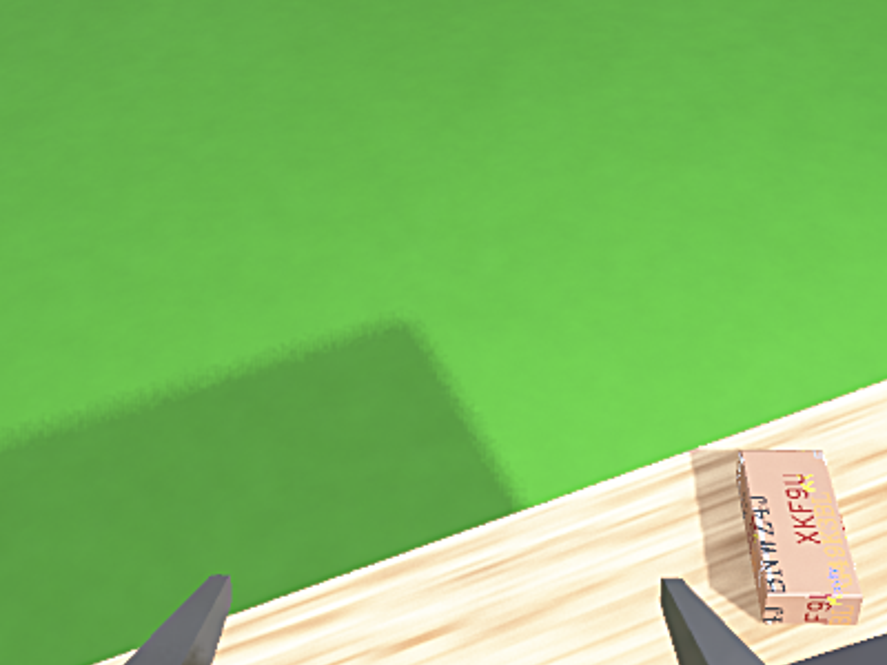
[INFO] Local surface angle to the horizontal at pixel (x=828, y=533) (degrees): 0
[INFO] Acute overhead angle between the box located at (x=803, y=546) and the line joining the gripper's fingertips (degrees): 86
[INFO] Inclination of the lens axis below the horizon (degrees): 41
